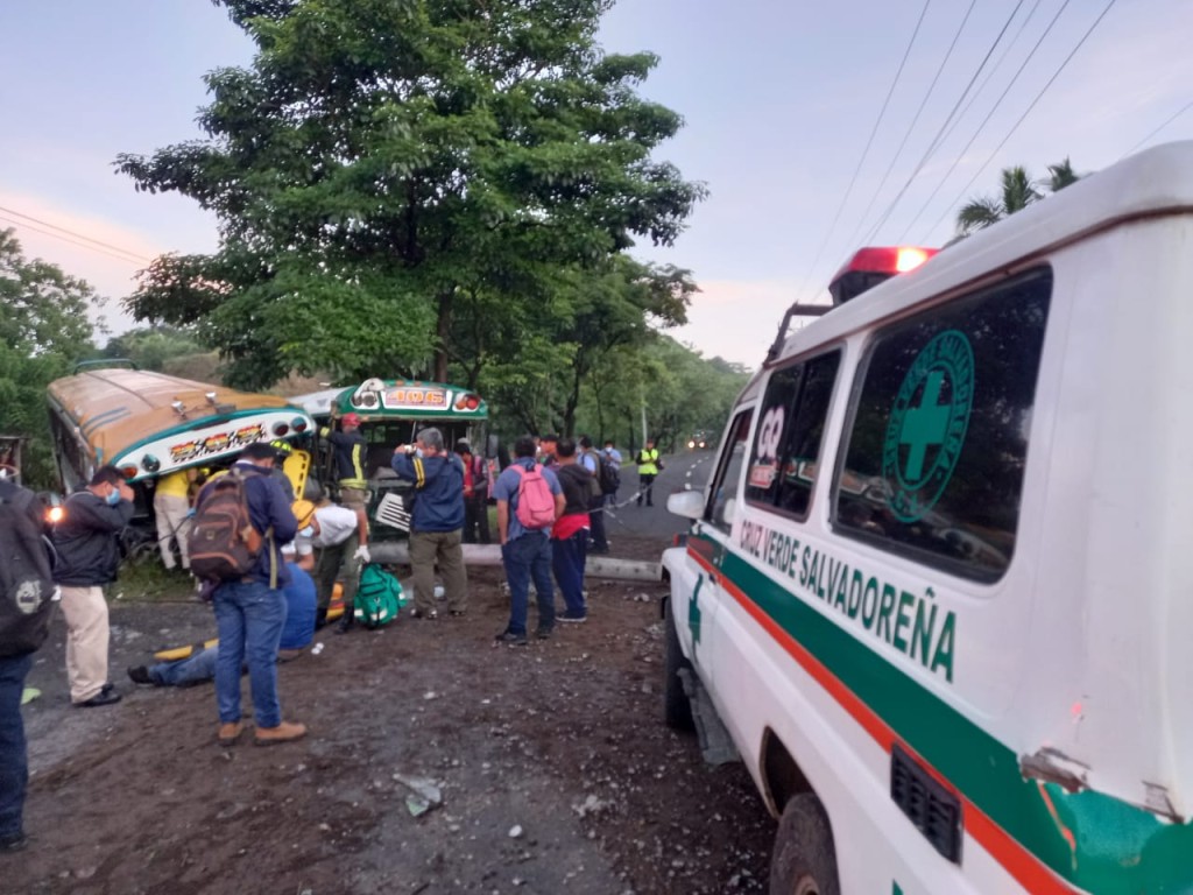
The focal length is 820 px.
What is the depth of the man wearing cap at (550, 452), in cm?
836.7
